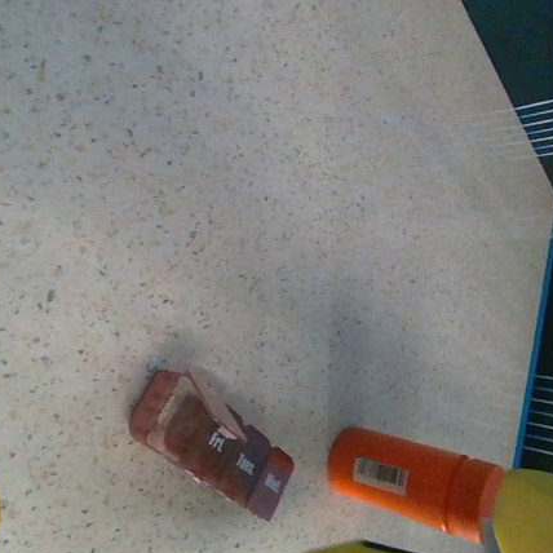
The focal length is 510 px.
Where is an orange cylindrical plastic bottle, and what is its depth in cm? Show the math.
Location: (445, 490)
Edges: (400, 515), (422, 445)
Apparent size = √((422 − 400)² + (515 − 445)²) = 73 px
Real size ≈ 4.9 cm
Depth = focal length × real size / apparent size = 510 × 4.9 / 73 = 34.2 cm
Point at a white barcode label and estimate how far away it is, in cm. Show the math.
Location: (384, 477)
Edges: (354, 469), (406, 483)
Apparent size = √((406 − 354)² + (483 − 469)²) = 54 px
Real size ≈ 3.8 cm
Depth = focal length × real size / apparent size = 510 × 3.8 / 54 = 35.9 cm
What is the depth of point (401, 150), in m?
0.422
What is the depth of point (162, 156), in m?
0.254
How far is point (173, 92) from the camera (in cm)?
25.6
